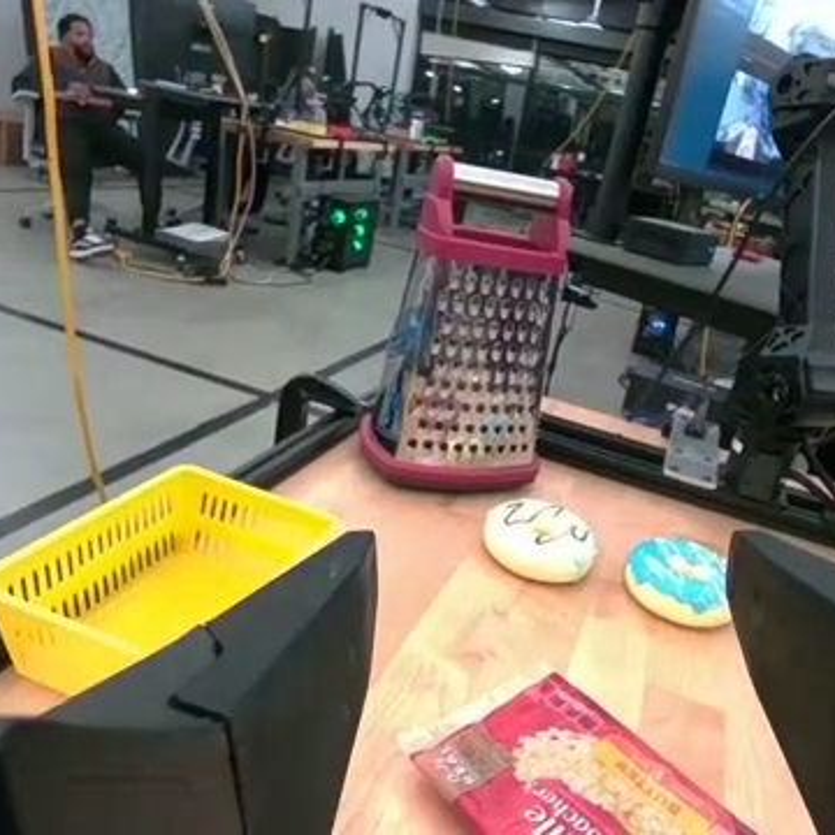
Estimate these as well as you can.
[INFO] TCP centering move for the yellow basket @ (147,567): Left 20.5 centimeters, down 17.0 centimeters
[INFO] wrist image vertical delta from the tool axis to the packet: Down 21.4 centimeters
